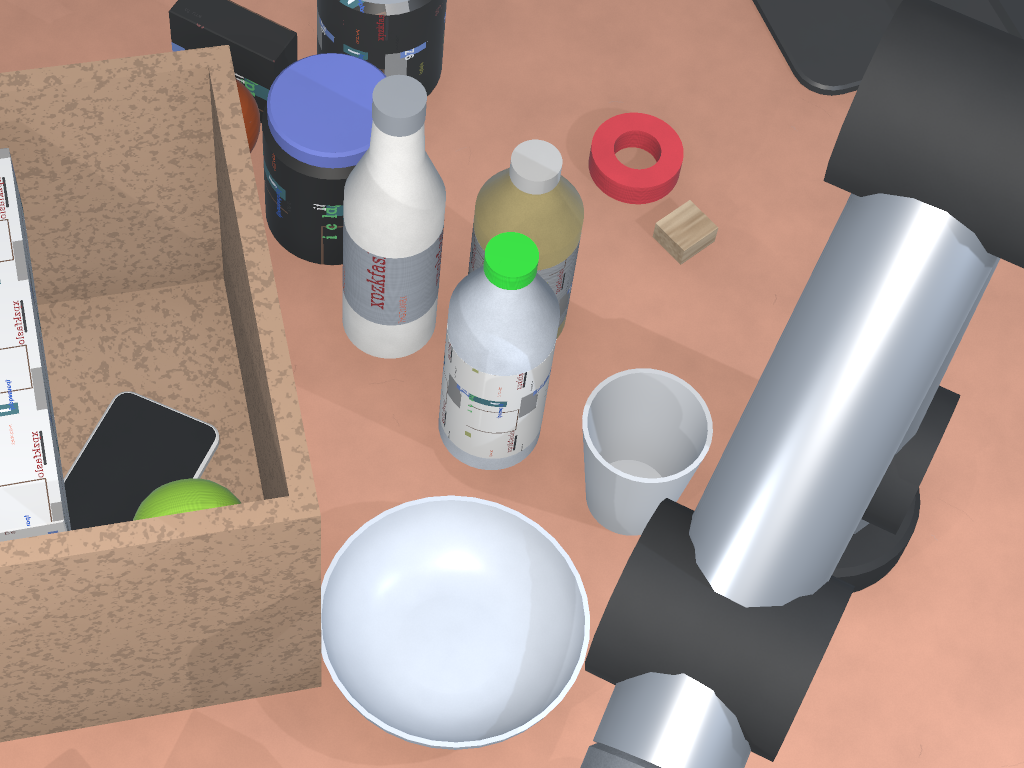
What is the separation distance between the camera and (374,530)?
129.5 centimetres

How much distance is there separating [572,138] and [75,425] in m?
0.390

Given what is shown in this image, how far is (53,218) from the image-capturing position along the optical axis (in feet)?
4.321

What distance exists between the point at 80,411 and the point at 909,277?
2.019 feet

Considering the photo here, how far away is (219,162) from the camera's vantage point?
1261 mm

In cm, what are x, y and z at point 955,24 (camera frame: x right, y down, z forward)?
(18.4, -14.9, 91.2)

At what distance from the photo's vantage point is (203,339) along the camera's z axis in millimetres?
1389

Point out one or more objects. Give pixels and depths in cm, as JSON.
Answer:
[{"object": "block", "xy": [685, 232], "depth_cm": 144.1}]

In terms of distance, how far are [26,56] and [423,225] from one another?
376 millimetres

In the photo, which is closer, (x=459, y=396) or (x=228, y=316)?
(x=459, y=396)

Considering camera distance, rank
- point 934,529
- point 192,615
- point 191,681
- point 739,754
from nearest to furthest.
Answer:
point 739,754, point 192,615, point 191,681, point 934,529

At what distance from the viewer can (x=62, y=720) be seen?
1.241m

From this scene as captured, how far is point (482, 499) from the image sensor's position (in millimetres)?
1303

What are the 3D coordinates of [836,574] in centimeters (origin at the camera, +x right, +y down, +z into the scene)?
(19.2, 11.3, 130.5)

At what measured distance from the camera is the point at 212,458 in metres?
1.347

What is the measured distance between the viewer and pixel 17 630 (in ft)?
3.703

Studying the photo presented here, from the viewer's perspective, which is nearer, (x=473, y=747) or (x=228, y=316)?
(x=473, y=747)

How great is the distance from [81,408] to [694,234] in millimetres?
410
